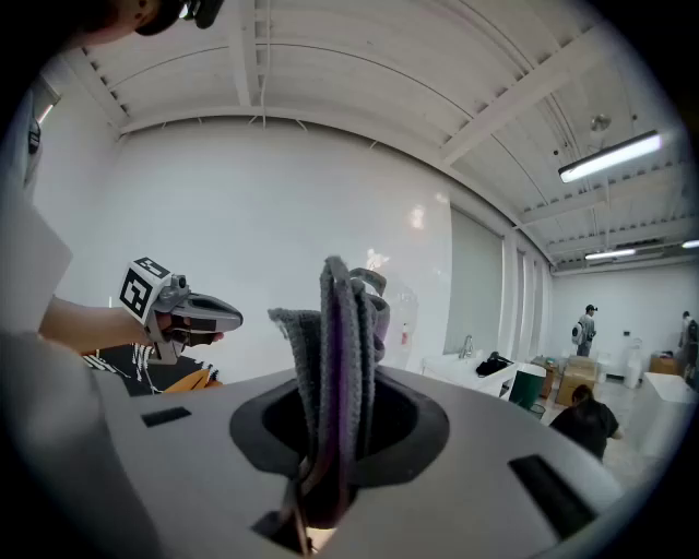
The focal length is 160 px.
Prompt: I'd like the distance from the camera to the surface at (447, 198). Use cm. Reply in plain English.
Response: I'd say 153 cm.

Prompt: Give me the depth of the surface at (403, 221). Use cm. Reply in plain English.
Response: 132 cm from the camera.

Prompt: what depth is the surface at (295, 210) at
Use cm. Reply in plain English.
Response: The surface at (295, 210) sits about 107 cm away.

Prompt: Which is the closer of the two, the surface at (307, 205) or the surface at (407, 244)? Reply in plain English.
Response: Closer: the surface at (307, 205)

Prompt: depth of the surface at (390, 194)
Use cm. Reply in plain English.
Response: 130 cm, roughly.

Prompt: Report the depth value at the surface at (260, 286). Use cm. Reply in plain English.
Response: 96 cm or so.

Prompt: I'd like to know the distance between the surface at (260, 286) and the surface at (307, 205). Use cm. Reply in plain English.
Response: I'd say 64 cm.

